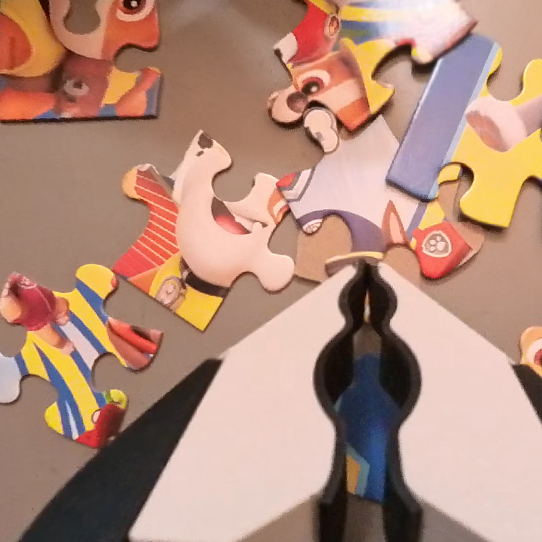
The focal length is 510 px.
How far is the red badge at (439,243) from where the picture was taken, in inches?
=> About 6.5 inches
distance from camera to the spot at pixel (490,433), in inches?
=> About 2.9 inches
Depth reading at the spot at pixel (509,453), in inches?
=> About 2.7 inches
For the log: distance between the spot at pixel (491,103) and the red badge at (439,243), in inches?
=> About 2.0 inches
depth check: the spot at pixel (118,11) vs the spot at pixel (283,232), which is farther
=> The spot at pixel (118,11)
